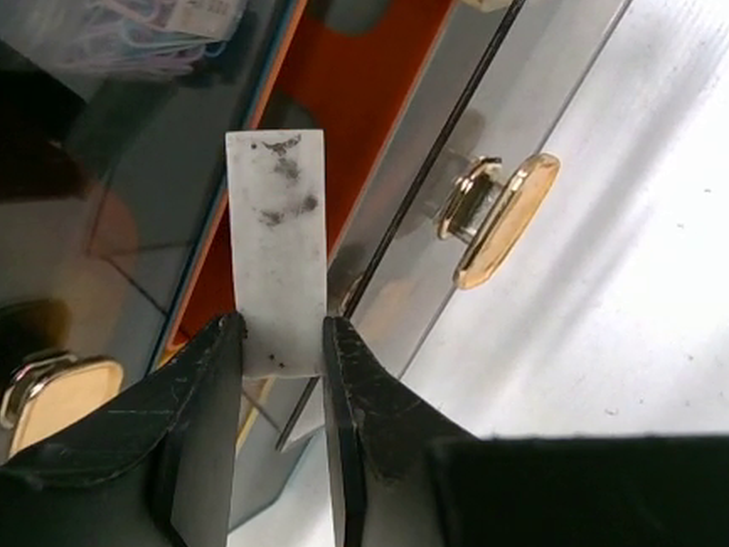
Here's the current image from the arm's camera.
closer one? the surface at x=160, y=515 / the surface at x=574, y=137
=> the surface at x=160, y=515
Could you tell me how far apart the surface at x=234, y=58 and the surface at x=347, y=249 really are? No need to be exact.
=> 11 cm
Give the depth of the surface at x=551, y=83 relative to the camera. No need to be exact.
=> 17 cm
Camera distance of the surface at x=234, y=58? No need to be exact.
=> 15 cm
